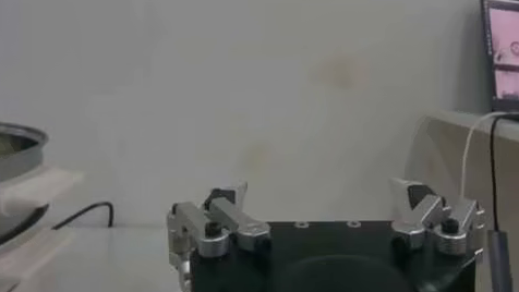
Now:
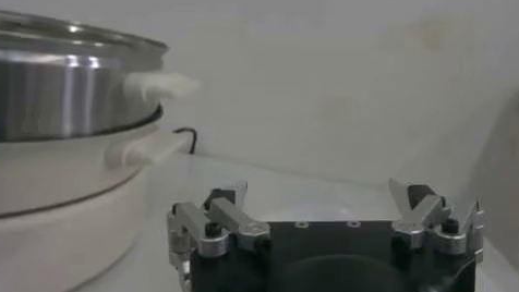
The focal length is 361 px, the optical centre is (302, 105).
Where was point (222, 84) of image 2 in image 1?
[136, 149]
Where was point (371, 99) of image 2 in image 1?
[290, 143]
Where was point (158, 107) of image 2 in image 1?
[37, 209]
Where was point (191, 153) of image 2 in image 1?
[109, 226]
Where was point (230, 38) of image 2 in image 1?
[138, 101]
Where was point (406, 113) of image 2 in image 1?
[326, 152]
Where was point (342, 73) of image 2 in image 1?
[258, 122]
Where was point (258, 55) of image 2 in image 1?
[170, 114]
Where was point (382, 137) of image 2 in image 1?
[306, 179]
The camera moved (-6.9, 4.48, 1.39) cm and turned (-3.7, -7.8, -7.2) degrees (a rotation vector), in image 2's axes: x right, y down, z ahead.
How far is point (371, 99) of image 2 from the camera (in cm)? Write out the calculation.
Match in image 1: (290, 143)
Lens distortion: small
Corrected for the turn = (290, 143) rotated by (3.7, 7.8, 7.2) degrees = (336, 121)
Parallax in x = 336 - 371 = -35 px
Pixels from centre = 336 - 302 = 34 px
Depth = (focal length * move right - pixels from centre * move ahead) / parallax = (361 * (-6.9) - 34 * 1.39) / (-35) = (-2490.9 - 47.26) / (-35) = -2538.16 / (-35) = 72.5 cm
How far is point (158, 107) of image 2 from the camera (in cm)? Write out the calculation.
Match in image 1: (37, 209)
Lens distortion: small
Corrected for the turn = (37, 209) rotated by (3.7, 7.8, 7.2) degrees = (101, 149)
Parallax in x = 101 - 158 = -57 px
Pixels from centre = 101 - 302 = -201 px
Depth = (focal length * move right - pixels from centre * move ahead) / parallax = (361 * (-6.9) - (-201) * 1.39) / (-57) = (-2490.9 - (-279.39)) / (-57) = -2211.51 / (-57) = 38.8 cm
